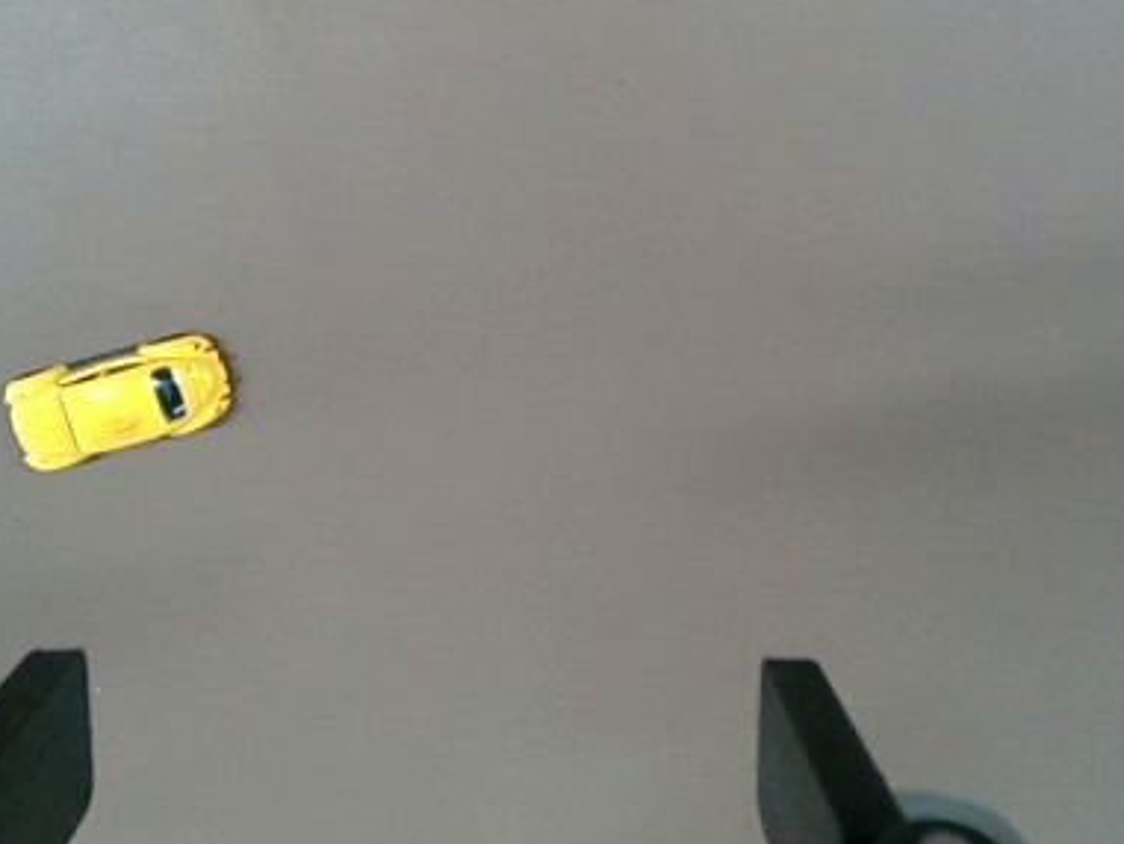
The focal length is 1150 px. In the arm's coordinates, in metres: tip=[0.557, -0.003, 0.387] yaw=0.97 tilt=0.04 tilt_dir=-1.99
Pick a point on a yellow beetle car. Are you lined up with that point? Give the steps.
Yellow beetle car: pixel (110, 402)
Spot straight below the gripper: (507, 292)
Offset right in the picture ≈ -0.184 m
Offset up in the picture ≈ -0.045 m
Picture right, in the arm's axes = (cos(yaw), sin(yaw)) = (cos(0.97), sin(0.97)) = (0.565, 0.825)
Picture up, in the arm's axes = (-sin(yaw), cos(yaw)) = (-0.825, 0.565)
Move = offset right × picture right + offset up × picture up = -0.184 × (0.565, 0.825) + (-0.045) × (-0.825, 0.565) = (-0.067, -0.177) m
Goal = tip + move = (0.557, -0.003) + (-0.067, -0.177) = (0.490, -0.180) m
Distance to move = √((-0.067)² + (-0.177)²) = 0.189 m
Lined up (within 0.02 m)? 0.189 ≥ 0.02, so no
